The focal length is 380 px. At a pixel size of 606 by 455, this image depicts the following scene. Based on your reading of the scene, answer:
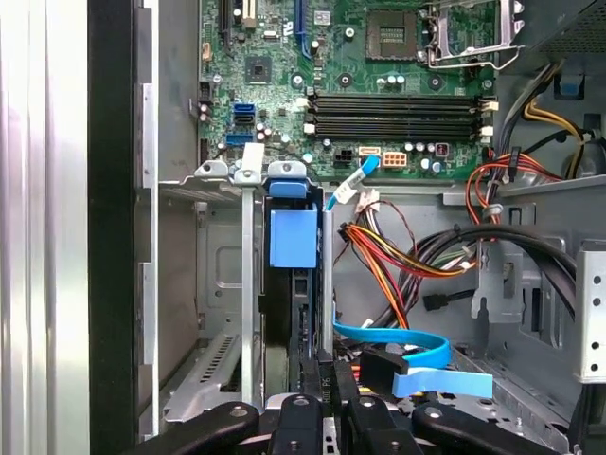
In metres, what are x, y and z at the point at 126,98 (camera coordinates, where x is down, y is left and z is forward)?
(-0.056, 0.073, 0.154)

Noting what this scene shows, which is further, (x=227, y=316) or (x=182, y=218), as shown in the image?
(x=227, y=316)

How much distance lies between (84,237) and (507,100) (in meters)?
0.391

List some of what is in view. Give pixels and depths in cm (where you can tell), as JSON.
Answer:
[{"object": "disk", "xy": [302, 318], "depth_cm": 17.9}, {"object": "motherboard", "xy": [379, 76], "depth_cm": 31.3}, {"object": "blue flat cable", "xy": [432, 357]}]

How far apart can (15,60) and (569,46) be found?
0.452m

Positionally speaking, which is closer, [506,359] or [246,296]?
[246,296]

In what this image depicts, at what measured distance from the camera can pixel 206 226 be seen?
0.328 metres

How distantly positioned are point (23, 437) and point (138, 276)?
30.1cm

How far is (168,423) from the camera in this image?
17.4 cm

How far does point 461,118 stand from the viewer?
1.017ft

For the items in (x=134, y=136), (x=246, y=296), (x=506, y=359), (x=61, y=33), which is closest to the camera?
(x=134, y=136)

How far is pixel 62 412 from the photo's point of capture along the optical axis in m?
0.335

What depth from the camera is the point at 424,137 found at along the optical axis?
30.7 centimetres

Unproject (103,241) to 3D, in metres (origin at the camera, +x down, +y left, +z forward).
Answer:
(0.004, 0.083, 0.155)

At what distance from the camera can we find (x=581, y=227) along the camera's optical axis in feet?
0.709

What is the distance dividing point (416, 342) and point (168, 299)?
0.158 metres

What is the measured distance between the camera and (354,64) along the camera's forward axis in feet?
1.025

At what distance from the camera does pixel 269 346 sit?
0.178m
